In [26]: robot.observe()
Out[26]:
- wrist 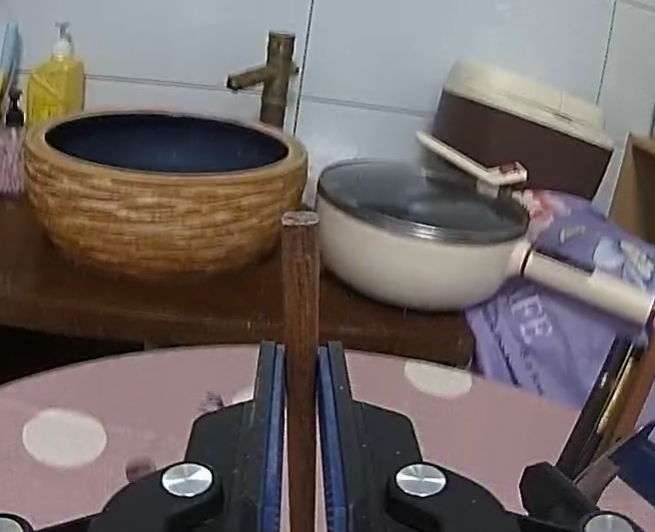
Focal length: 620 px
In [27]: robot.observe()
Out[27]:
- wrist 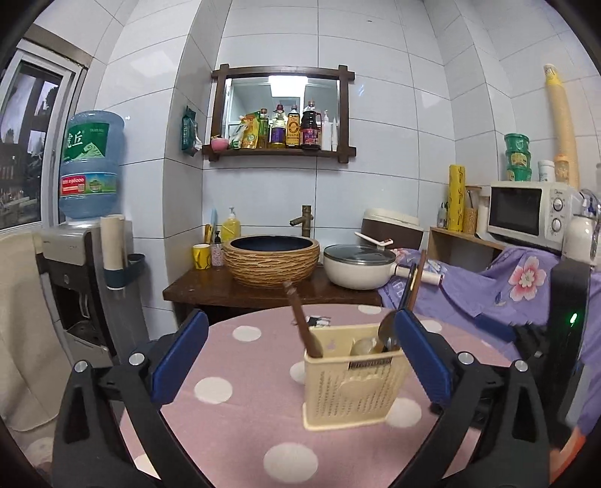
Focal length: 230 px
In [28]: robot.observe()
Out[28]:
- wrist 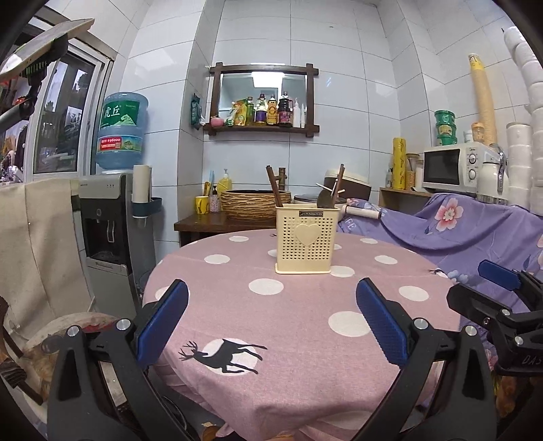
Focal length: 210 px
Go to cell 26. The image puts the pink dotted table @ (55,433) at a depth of 455 mm.
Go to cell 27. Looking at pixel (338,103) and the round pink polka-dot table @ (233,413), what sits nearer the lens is the round pink polka-dot table @ (233,413).
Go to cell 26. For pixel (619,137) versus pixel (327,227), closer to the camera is pixel (327,227).
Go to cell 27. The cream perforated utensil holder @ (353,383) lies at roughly 236 mm from the camera.
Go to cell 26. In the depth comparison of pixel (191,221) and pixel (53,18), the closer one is pixel (191,221).
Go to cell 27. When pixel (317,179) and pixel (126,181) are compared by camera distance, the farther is pixel (317,179).
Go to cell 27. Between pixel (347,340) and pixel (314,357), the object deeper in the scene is pixel (347,340).
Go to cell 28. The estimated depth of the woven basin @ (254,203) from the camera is 975 mm.
